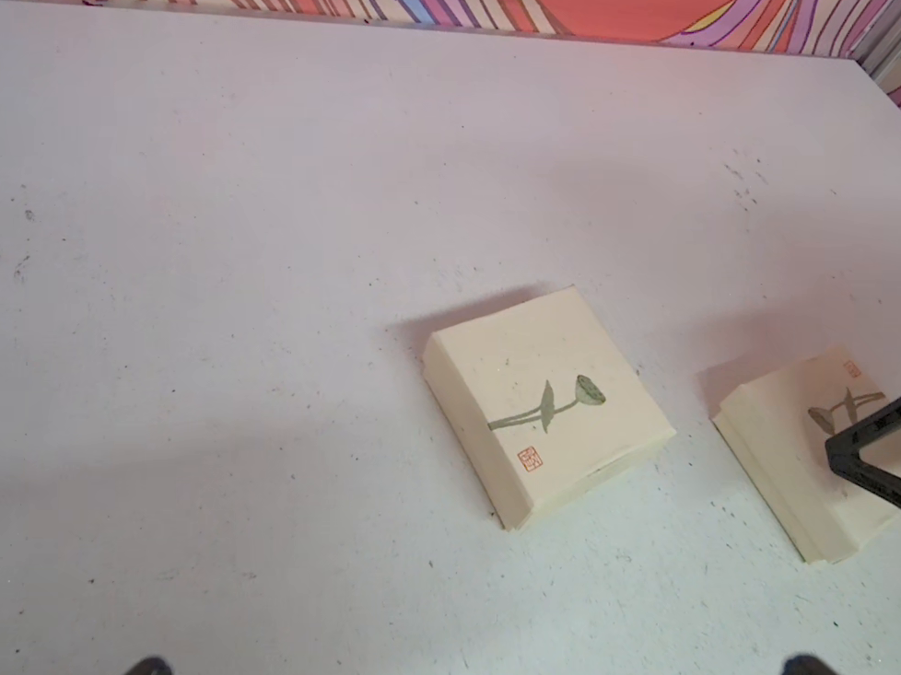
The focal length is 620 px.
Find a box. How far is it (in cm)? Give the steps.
Pixel: (554, 413)
Edges: (499, 311), (593, 486)
Size in the image = √((593 - 499)² + (486 - 311)²) = 199 px
Actual size ≈ 8.7 cm
Depth = focal length · actual size / size in the image = 620 · 8.7 / 199 = 27.1 cm
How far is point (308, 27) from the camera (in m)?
0.436
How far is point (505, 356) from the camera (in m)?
0.284
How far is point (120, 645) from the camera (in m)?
0.214
